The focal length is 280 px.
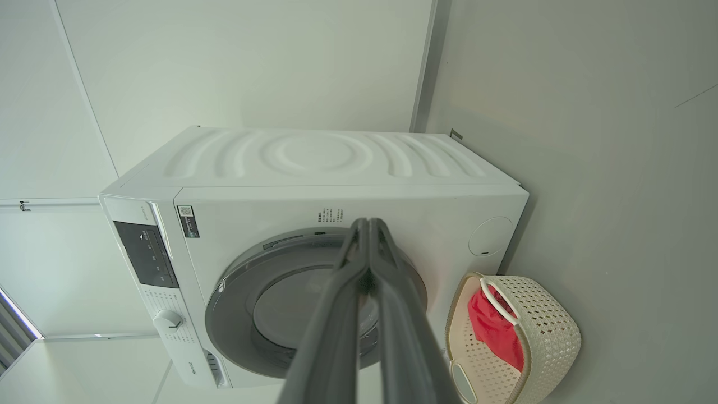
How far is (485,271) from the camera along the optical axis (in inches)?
23.46

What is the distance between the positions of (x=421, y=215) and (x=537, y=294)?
0.280 m

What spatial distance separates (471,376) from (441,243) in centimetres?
36.9

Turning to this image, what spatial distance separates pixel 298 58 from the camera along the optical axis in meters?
0.836

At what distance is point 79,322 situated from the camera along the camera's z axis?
4.163ft

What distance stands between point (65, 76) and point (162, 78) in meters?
0.278

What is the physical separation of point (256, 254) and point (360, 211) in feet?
0.643

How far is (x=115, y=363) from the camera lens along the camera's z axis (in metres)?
1.228

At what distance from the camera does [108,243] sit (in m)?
1.071

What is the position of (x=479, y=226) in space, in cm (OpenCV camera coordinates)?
(23.9, 1.2, 52.9)

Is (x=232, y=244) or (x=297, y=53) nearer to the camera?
(x=232, y=244)

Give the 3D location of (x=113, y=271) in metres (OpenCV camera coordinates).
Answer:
(-1.049, 0.224, 1.144)

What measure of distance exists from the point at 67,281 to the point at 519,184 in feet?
5.727

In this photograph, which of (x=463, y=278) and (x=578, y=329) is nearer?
(x=578, y=329)

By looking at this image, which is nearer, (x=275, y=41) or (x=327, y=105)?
(x=275, y=41)

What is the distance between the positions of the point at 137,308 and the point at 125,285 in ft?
0.495

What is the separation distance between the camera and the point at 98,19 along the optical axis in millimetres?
708

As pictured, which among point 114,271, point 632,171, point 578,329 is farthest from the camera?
point 114,271

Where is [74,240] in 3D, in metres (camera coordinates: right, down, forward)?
(-1.123, 0.082, 1.041)

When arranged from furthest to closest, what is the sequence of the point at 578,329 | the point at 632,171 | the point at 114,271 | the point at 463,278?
the point at 114,271 → the point at 463,278 → the point at 578,329 → the point at 632,171

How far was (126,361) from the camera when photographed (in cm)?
124.3

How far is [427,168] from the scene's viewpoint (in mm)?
607

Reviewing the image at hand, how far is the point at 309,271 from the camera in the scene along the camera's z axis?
53.3 cm
